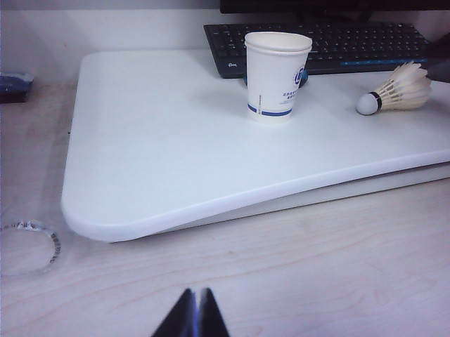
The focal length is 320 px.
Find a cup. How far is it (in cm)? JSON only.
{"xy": [277, 54], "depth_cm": 33.2}
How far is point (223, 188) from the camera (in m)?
0.28
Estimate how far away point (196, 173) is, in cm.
29.8
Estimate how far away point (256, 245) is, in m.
0.31
